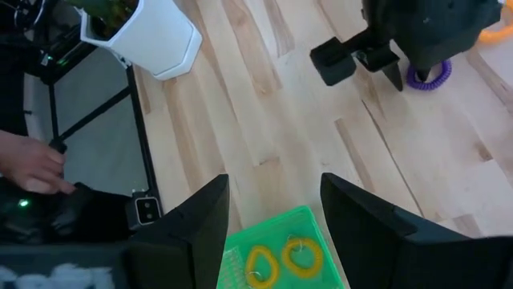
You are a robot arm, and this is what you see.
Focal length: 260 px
In the wrist camera image, the vertical offset of the tray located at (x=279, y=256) from the gripper's pointing line is twenty-one centimetres down.
For the TCP to aim directly at the white pot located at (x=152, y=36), the required in-plane correction is sixteen centimetres to the left and seven centimetres up.
Looking through the camera, the white pot is about thirty-nine centimetres away.
The estimated depth of the tray from the camera is thirty-five centimetres.
